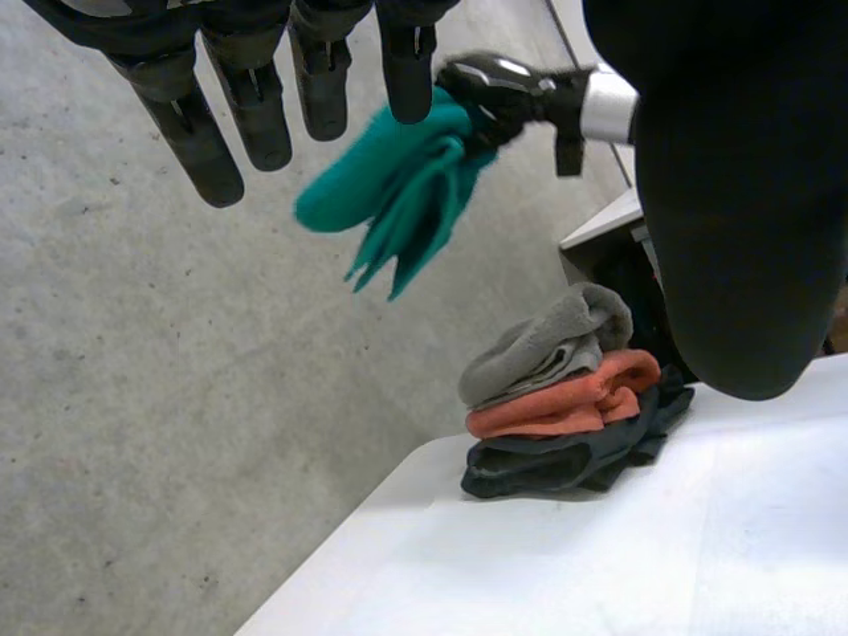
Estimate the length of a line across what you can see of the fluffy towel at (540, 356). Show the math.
Actual span ≈ 22.6 cm
Endpoints: (470, 406), (621, 301)
Span in pixels = sqrt((621 - 470)^2 + (406 - 301)^2) = 184 px
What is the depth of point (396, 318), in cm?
104.8
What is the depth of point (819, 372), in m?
0.565
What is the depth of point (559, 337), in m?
0.565
